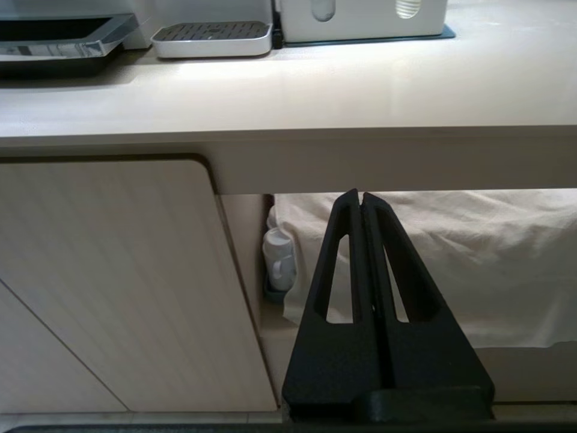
depth to the surface at (122, 329) (m) ... 0.799
the surface at (96, 351) observed depth (m) ... 0.876
farther target (the surface at (100, 133), the surface at (127, 23)) ... surface at (127, 23)
nearest to cam (the surface at (54, 68)|the surface at (546, 74)) ... surface at (546, 74)
dist the surface at (122, 329) to the surface at (546, 74) (m) ... 0.856
